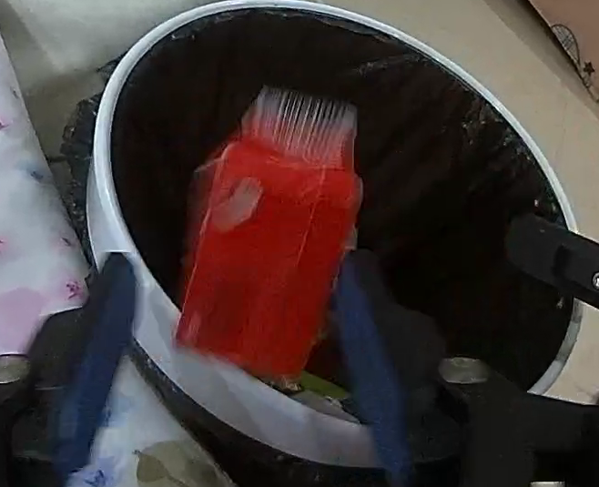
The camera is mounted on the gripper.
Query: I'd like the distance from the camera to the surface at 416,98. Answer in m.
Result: Approx. 0.279 meters.
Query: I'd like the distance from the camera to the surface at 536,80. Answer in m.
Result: Approx. 1.346 meters.
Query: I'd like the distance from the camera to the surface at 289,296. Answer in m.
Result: Approx. 0.134 meters.
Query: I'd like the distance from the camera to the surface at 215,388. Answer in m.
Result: Approx. 0.147 meters.
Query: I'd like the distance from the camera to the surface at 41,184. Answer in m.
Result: Approx. 0.195 meters.
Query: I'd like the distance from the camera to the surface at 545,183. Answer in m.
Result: Approx. 0.244 meters.
